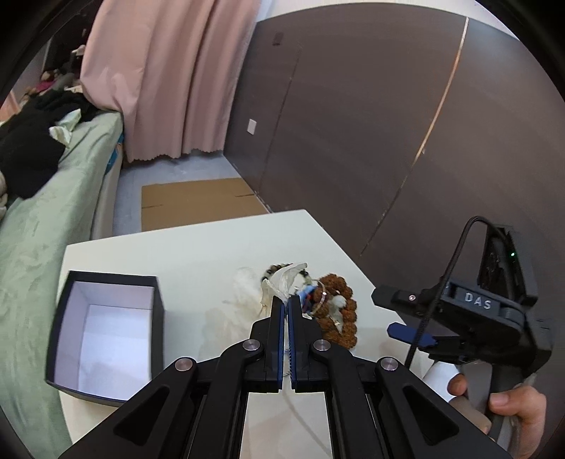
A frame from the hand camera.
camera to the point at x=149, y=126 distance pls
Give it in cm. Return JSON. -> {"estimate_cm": 101.4}
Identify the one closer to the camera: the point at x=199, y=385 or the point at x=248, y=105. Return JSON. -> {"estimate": "point at x=199, y=385"}
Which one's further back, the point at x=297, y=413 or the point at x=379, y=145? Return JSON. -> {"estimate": "point at x=379, y=145"}
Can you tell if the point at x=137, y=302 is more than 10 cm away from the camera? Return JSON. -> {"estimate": true}
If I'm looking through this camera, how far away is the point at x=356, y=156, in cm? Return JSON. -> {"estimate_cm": 67.3}
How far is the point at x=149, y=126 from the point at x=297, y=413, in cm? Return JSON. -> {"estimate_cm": 150.7}
